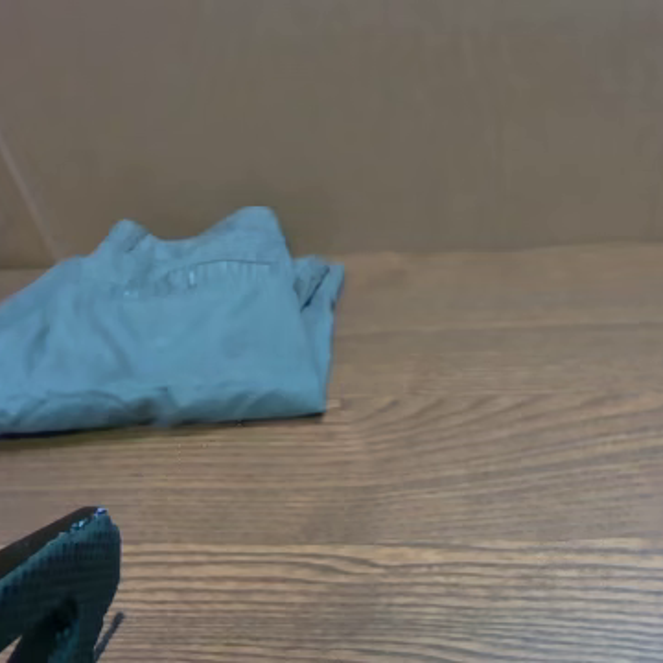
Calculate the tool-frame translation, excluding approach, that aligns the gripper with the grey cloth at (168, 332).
Left by 171 mm; down by 118 mm.
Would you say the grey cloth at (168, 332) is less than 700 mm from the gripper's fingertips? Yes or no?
Yes.
